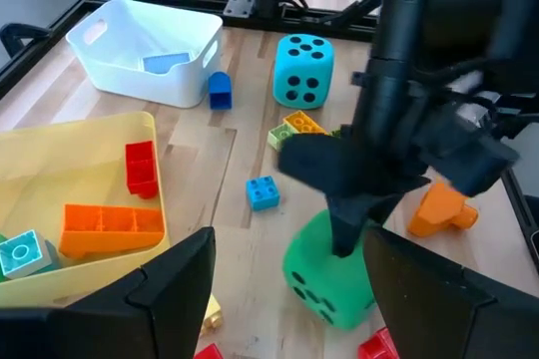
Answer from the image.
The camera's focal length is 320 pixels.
**To aim straight at the teal die near (303, 69), how far up or down in the gripper's frame should the gripper travel?
Options: 5.0 centimeters down | 5.0 centimeters up**
5.0 centimeters up

**Identify the one nearer the gripper fingertips: the blue block near (264, 194) or the translucent yellow bin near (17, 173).
Options: the blue block | the translucent yellow bin**
the blue block

**Where is the teal die near (303, 69) left-right relative to the gripper fingers, and how far?
Options: 4.4 centimeters left | 4.4 centimeters right**
4.4 centimeters right

